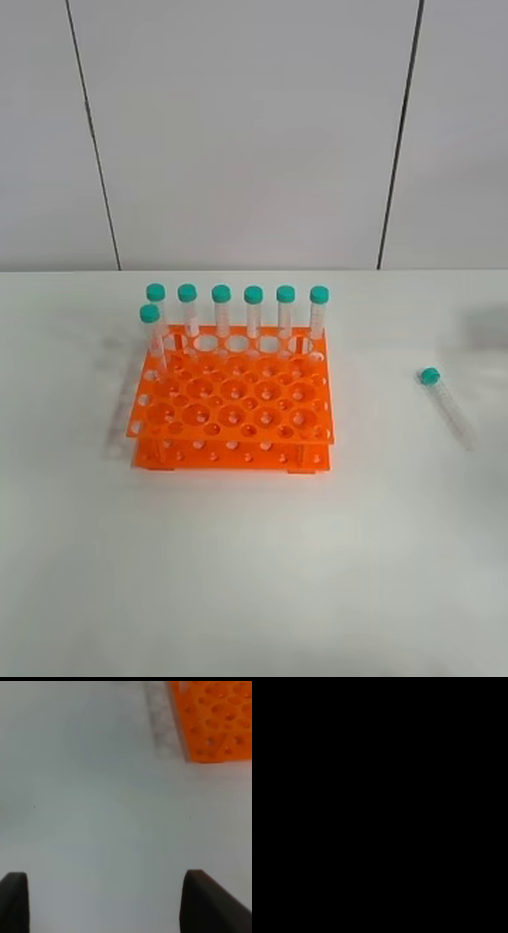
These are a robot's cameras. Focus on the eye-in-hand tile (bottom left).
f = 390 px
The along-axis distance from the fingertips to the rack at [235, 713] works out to 370 millimetres.
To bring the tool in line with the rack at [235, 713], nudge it right.
